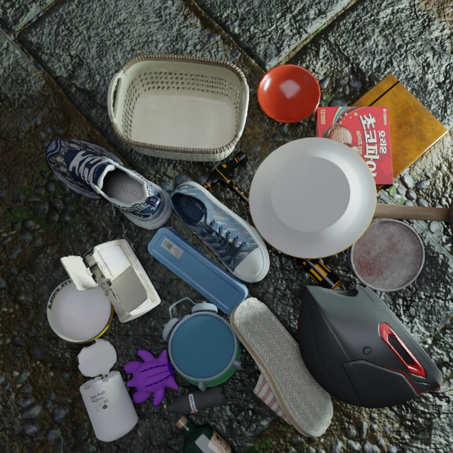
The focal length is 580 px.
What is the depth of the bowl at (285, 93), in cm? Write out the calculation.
Endpoints: (257, 93), (320, 93)
True size ≈ 12.5 cm
Size in pixels = 320 − 257 = 63 px
Depth = focal length × true size ÷ size in pixels = 580 × 12.5 ÷ 63 = 115.1 cm
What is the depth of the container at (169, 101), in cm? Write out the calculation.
Endpoints: (106, 106), (248, 106)
True size ≈ 26.3 cm
Size in pixels = 248 − 106 = 142 px
Depth = focal length × true size ÷ size in pixels = 580 × 26.3 ÷ 142 = 107.4 cm
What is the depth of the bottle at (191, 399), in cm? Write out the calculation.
Endpoints: (165, 411), (224, 394)
True size ≈ 10.7 cm
Size in pixels = √((224 − 165)² + (411 − 394)²) = 61 px
Depth = focal length × true size ÷ size in pixels = 580 × 10.7 ÷ 61 = 101.7 cm
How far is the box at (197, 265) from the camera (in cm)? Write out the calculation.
Endpoints: (154, 235), (240, 303)
True size ≈ 20.5 cm
Size in pixels = √((240 − 154)² + (303 − 235)²) = 110 px
Depth = focal length × true size ÷ size in pixels = 580 × 20.5 ÷ 110 = 108.1 cm
